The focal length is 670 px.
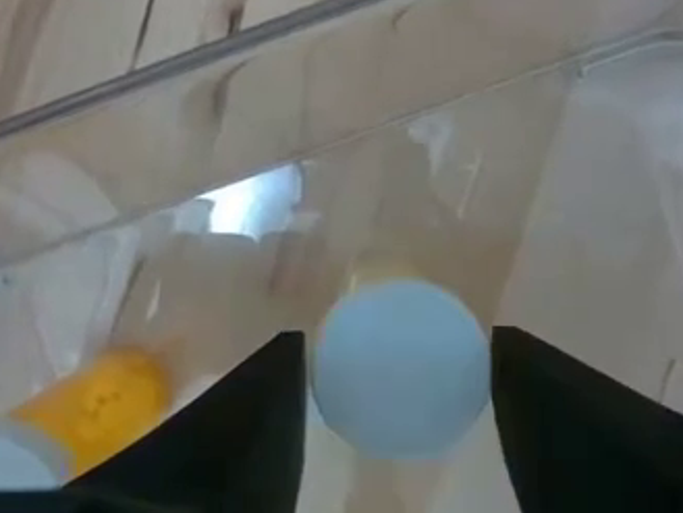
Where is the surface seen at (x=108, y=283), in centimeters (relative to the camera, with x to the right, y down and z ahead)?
(-5.8, 0.7, 16.6)

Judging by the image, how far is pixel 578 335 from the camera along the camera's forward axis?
16.5 centimetres

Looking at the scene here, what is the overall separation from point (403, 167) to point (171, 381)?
78 mm

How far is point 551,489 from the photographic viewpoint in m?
0.082

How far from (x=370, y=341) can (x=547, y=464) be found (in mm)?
30

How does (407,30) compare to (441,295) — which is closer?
(441,295)

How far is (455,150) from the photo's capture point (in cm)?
16.2

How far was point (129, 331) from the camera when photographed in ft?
0.549

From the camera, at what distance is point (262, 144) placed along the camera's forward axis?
0.532 feet

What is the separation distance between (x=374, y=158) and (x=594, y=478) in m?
0.104

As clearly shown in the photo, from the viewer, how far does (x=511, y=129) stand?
161 mm

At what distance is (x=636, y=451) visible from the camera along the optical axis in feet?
0.214

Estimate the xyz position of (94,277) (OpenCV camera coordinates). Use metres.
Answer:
(-0.061, 0.005, 0.166)

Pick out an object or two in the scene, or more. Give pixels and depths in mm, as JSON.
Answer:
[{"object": "medicine bottle", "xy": [401, 370], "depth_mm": 100}]

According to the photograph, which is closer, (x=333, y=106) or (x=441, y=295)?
(x=441, y=295)

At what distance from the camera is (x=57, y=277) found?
0.546 feet

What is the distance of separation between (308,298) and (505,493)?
0.069m
